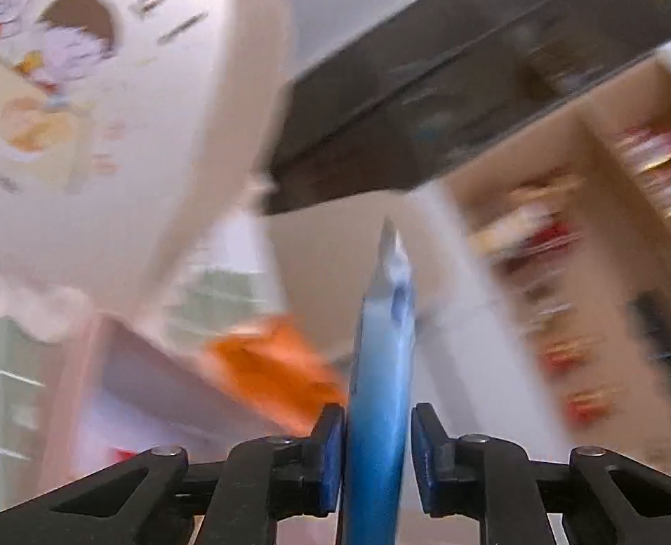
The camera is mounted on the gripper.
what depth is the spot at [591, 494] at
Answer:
0.074 meters
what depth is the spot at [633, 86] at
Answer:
1.247 meters
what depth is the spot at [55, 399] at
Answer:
0.252 meters
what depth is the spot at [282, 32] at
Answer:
0.543 meters
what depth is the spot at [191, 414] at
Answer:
0.342 meters
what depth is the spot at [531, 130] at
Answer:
1.325 meters
